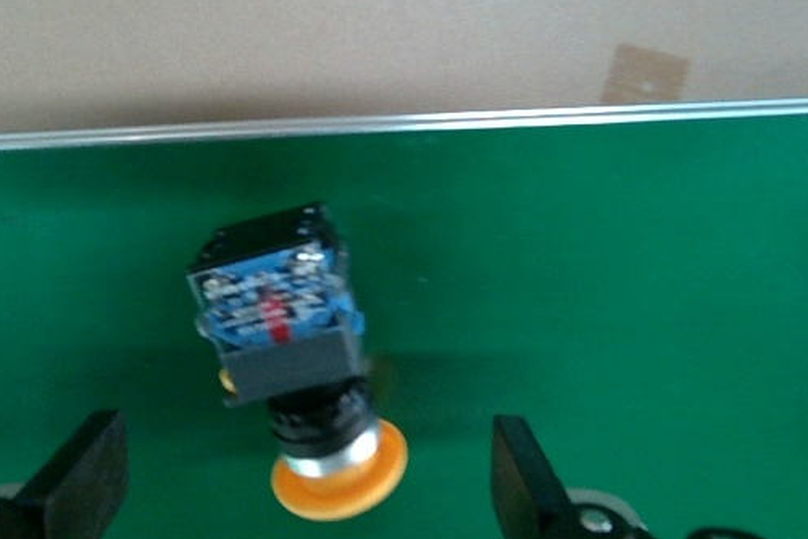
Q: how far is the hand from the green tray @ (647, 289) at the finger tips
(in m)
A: 0.103
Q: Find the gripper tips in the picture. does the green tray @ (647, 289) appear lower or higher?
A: higher
